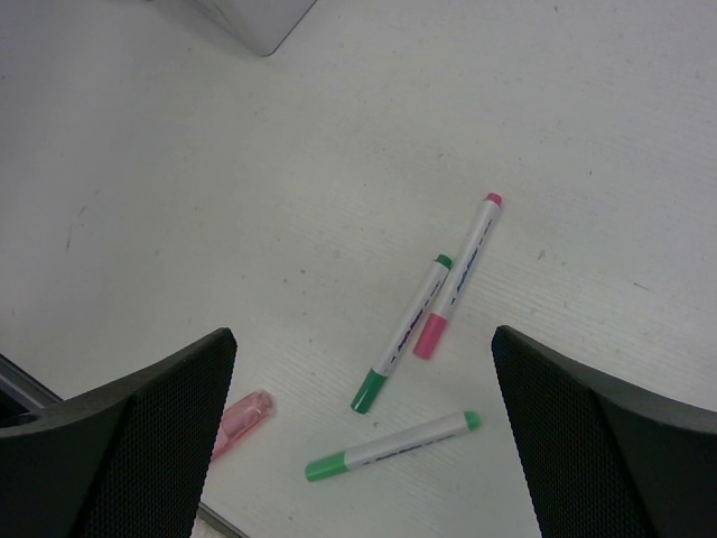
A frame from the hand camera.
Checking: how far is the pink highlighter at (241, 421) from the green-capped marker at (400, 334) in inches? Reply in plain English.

Straight-line distance, the pink highlighter at (241, 421) to the green-capped marker at (400, 334): 5.2 inches.

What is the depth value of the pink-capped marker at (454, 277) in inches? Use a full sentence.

Measured from the camera, the pink-capped marker at (454, 277) is 11.7 inches away.

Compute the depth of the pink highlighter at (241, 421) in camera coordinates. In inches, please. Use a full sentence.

The camera depth at the pink highlighter at (241, 421) is 12.4 inches.

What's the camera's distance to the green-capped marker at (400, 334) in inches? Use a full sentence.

The camera's distance to the green-capped marker at (400, 334) comes out to 11.8 inches.

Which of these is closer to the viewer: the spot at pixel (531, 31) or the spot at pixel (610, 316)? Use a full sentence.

Of the spot at pixel (531, 31) and the spot at pixel (610, 316), nearest the camera position is the spot at pixel (610, 316).

